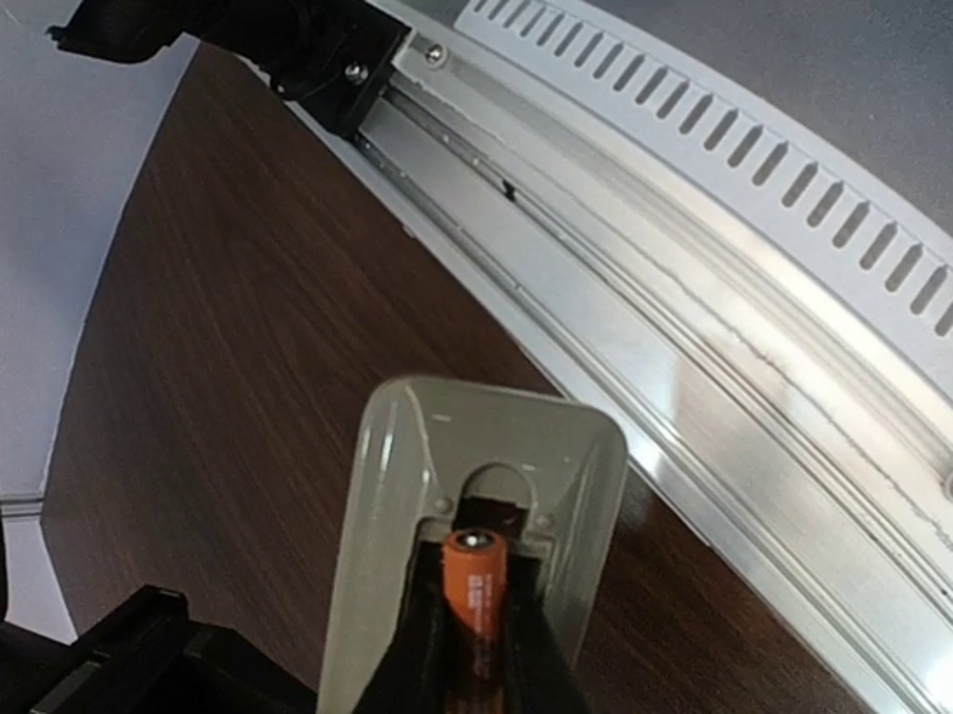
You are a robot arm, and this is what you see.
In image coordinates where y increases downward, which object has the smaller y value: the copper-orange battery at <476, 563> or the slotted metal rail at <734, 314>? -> the slotted metal rail
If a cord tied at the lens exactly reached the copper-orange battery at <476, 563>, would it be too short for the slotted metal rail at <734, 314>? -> yes
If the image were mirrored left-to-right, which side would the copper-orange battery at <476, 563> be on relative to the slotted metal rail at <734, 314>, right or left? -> right
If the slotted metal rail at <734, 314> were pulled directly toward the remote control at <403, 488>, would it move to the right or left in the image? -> left
